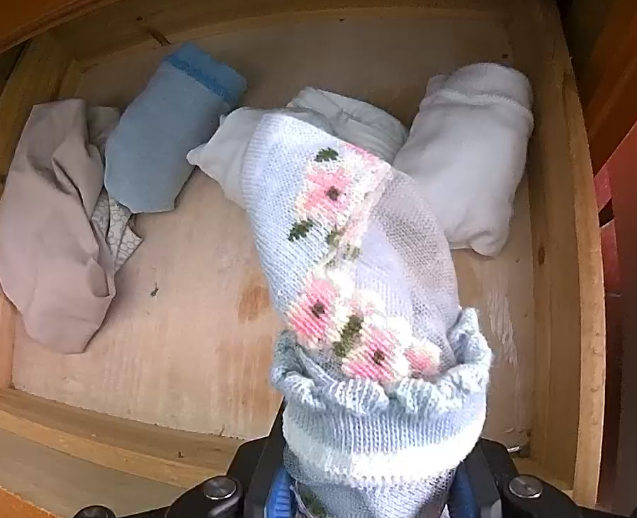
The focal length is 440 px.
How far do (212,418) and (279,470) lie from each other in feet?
0.51

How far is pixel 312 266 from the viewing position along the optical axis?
8.7 centimetres

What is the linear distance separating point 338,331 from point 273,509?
3.8 centimetres

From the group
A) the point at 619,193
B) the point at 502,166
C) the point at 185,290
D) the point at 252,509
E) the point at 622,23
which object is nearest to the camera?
the point at 252,509

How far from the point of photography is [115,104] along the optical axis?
0.978 feet

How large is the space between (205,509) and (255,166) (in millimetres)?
71

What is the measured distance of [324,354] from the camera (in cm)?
8.4

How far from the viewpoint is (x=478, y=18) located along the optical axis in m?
0.26

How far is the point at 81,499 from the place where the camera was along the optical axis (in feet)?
0.43

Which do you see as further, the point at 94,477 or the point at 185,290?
the point at 185,290

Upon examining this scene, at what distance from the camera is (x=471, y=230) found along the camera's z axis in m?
0.19

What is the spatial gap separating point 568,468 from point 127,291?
256 millimetres

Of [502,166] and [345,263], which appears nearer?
[345,263]

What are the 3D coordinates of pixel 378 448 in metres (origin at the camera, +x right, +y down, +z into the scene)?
(0.011, 0.037, 0.078)

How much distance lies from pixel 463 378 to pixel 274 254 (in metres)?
0.04

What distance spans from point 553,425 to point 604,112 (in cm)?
15.1

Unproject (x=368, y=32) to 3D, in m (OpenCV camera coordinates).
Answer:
(0.031, -0.160, 0.275)

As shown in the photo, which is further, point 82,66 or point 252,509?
point 82,66

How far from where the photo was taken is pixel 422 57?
261 millimetres

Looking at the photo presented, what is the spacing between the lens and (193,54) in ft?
0.80

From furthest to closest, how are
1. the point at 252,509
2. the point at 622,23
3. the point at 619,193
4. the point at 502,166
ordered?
the point at 619,193 > the point at 502,166 > the point at 622,23 > the point at 252,509

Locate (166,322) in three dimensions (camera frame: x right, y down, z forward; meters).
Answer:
(-0.091, 0.036, 0.245)

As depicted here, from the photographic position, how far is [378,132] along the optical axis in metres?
0.23
